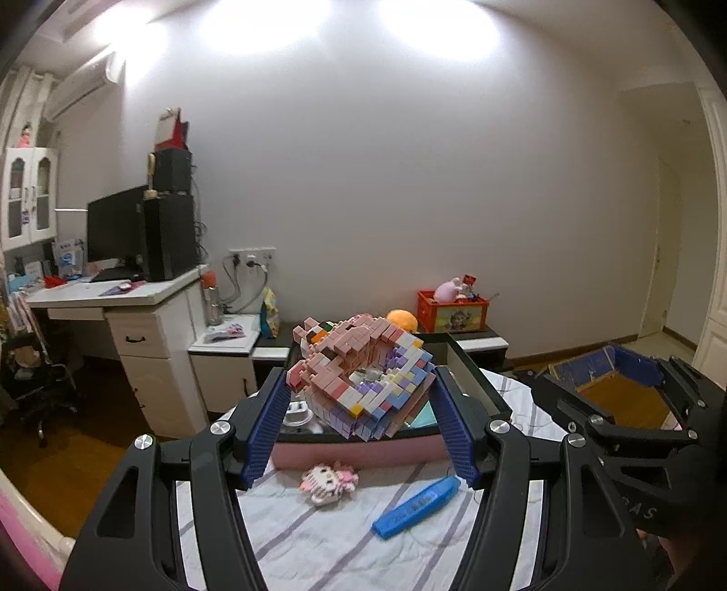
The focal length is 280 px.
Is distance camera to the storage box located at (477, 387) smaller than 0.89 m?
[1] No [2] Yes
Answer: [2] Yes
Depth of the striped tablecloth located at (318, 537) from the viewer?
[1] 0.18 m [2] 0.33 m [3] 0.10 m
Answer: [1] 0.18 m
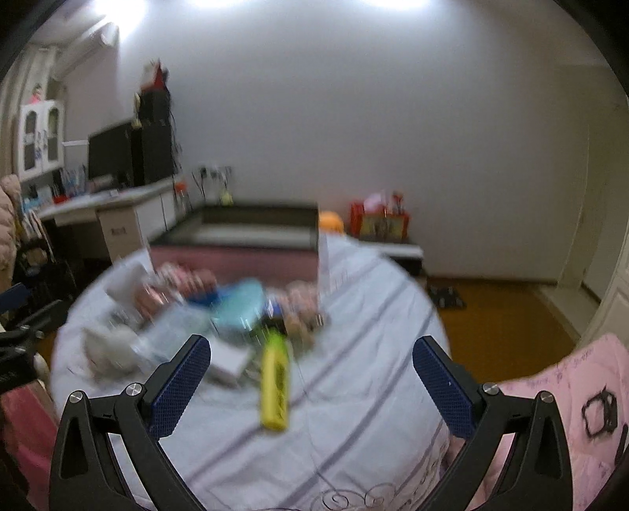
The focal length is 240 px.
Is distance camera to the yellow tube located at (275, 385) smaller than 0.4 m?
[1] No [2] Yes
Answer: [2] Yes
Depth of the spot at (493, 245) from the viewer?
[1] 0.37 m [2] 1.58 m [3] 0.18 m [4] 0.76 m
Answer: [2] 1.58 m
